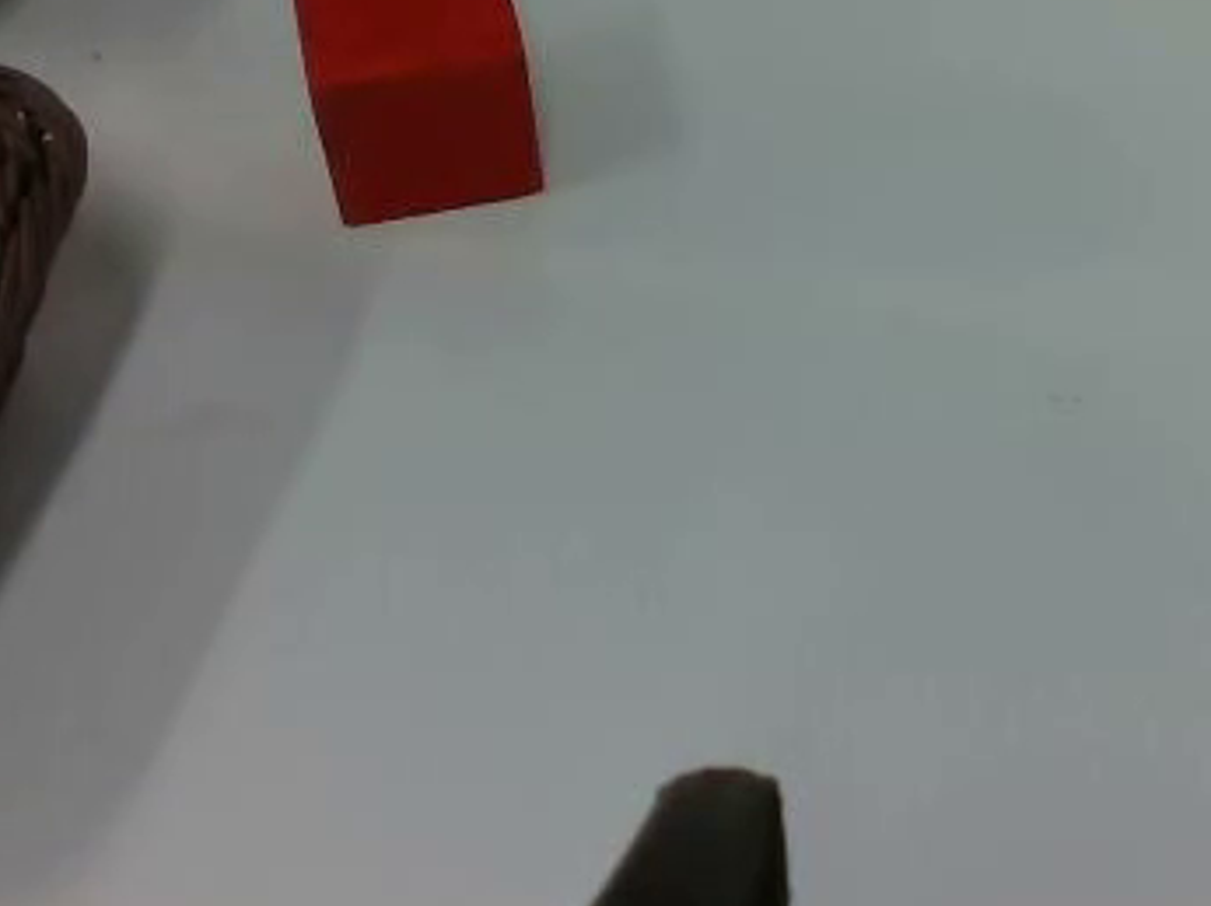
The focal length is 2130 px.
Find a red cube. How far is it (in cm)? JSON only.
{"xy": [414, 68], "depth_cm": 48.7}
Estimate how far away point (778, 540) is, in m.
0.459
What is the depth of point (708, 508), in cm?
46.5
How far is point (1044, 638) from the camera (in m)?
0.444
